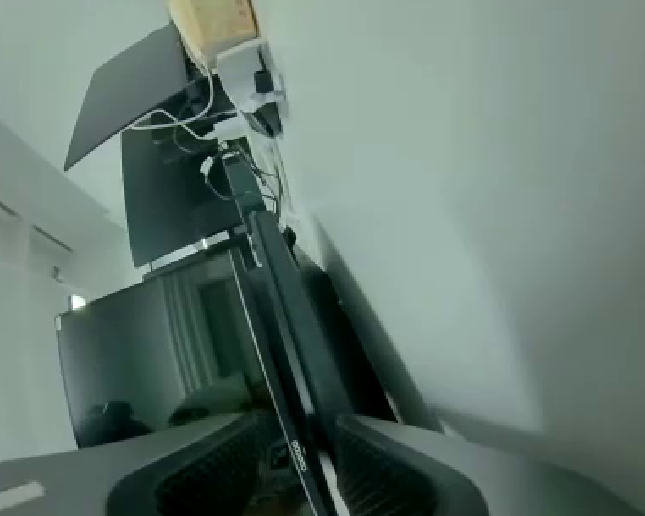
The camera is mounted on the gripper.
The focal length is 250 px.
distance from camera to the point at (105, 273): 2681 millimeters
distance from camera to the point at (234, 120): 390 millimeters
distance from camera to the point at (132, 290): 334 millimeters
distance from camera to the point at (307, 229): 317 millimeters
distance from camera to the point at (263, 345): 324 millimeters
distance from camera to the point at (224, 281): 354 millimeters
